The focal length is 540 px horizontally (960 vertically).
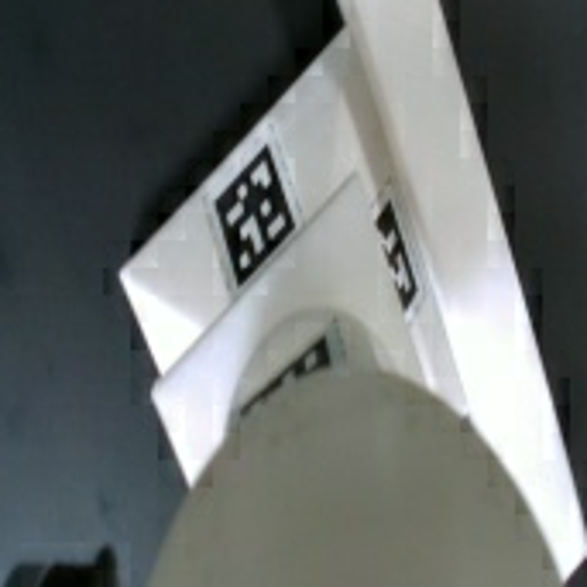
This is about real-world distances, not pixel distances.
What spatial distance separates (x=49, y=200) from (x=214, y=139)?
54 mm

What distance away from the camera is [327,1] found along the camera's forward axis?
0.178 meters

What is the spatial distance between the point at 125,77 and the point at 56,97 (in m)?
0.022

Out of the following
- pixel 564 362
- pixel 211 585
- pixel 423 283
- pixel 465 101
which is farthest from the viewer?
pixel 564 362

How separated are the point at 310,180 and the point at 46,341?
0.095 m

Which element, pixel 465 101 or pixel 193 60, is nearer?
pixel 465 101

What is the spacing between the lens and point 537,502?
0.556 ft

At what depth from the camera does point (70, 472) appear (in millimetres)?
193

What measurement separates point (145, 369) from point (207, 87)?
58 mm

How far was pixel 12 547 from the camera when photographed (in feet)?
0.642

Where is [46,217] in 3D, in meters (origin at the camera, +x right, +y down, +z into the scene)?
(-0.080, -0.014, 0.183)

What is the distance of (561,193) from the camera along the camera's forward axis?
18.8 cm

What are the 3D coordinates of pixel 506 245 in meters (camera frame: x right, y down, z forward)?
(0.063, -0.008, 0.157)

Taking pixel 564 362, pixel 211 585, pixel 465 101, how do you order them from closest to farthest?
pixel 211 585, pixel 465 101, pixel 564 362

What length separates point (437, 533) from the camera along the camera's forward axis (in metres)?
0.060

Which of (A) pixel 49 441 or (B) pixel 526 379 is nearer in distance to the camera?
(B) pixel 526 379

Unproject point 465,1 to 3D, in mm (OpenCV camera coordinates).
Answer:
(57, -55, 179)

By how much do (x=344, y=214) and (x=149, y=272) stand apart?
0.075 m

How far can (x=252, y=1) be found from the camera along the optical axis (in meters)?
0.177

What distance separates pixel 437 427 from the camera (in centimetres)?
6.4

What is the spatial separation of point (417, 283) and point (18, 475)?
0.461ft

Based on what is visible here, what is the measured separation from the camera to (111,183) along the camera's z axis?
0.598ft

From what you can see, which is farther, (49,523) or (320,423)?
(49,523)
